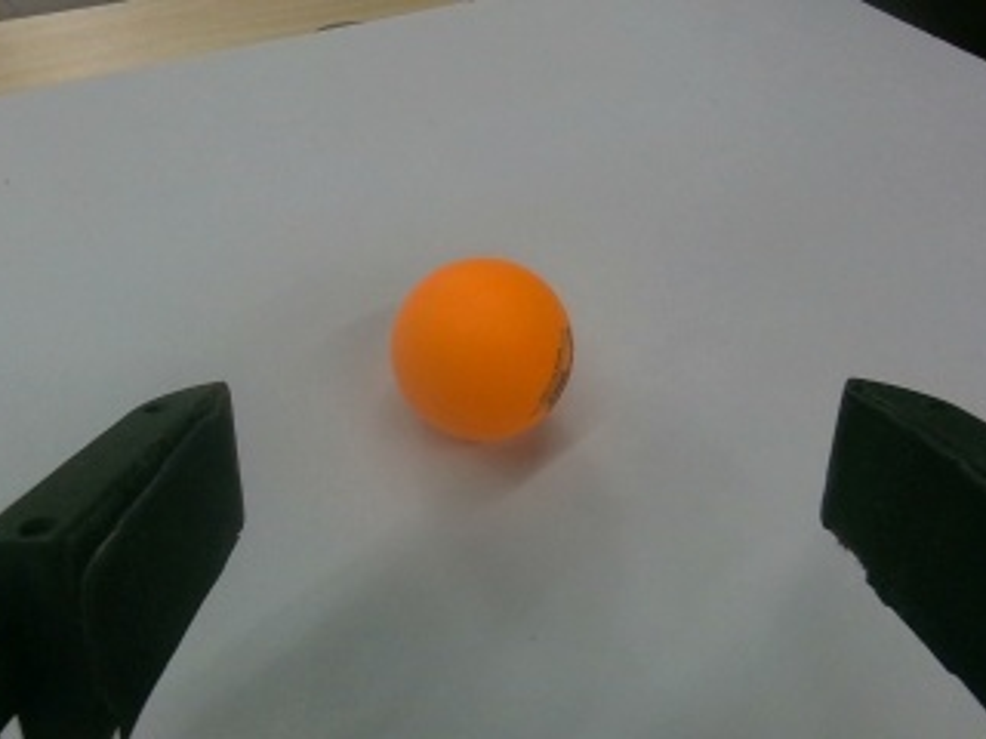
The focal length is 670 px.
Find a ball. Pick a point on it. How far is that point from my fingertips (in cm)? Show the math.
Where the fingertips would meet: at (522, 414), depth: about 11.4 cm
Ball: at (482, 352), depth: about 13.2 cm
Ahead = object depth - fingertip depth = 13.2 - 11.4 = 1.8 cm
Right of the fingertips: about -0.6 cm
Down from the fingertips: about -1.1 cm
Total distance = sqrt(ahead^2 + right^2 + down^2) = sqrt(1.8^2 + (-0.6)^2 + (-1.1)^2) = 2.2 cm
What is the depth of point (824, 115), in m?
0.27
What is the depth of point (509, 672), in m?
0.12
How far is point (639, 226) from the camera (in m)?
0.21
